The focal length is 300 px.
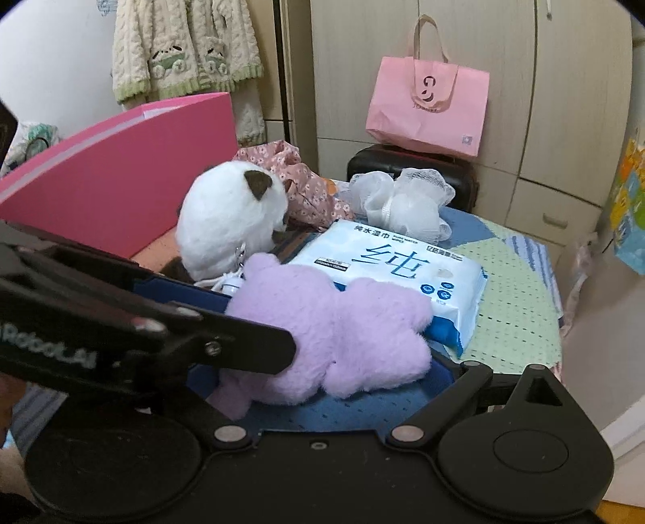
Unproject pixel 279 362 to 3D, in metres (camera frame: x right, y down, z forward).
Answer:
(-0.014, 0.031, 0.112)

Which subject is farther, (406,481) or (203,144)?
(203,144)

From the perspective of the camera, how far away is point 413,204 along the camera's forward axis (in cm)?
21.5

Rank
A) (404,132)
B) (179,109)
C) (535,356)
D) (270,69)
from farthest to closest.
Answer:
1. (270,69)
2. (404,132)
3. (179,109)
4. (535,356)

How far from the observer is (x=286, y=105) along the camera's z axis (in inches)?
29.44

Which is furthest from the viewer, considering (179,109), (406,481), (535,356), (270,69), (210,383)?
(270,69)

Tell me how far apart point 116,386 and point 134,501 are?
1.01 inches

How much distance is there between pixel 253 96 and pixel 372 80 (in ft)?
1.769

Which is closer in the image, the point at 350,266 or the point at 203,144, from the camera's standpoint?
the point at 350,266

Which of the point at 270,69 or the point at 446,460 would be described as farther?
the point at 270,69

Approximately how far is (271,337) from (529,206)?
3.355ft

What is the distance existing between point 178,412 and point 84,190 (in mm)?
207

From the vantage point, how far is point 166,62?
2.282ft

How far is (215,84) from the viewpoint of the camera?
873 mm

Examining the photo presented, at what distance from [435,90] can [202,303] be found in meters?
0.807

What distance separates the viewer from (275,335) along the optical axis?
106 mm

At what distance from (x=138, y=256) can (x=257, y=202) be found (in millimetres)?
142

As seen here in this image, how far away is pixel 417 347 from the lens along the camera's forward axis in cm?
11.5

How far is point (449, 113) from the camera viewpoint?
0.641m

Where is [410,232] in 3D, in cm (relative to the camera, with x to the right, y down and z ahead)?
(7.0, -3.5, 21.6)

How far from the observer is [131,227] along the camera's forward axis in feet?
0.743

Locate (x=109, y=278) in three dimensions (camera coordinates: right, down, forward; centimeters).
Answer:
(-10.2, -0.1, 12.2)

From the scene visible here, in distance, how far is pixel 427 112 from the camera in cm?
66.8
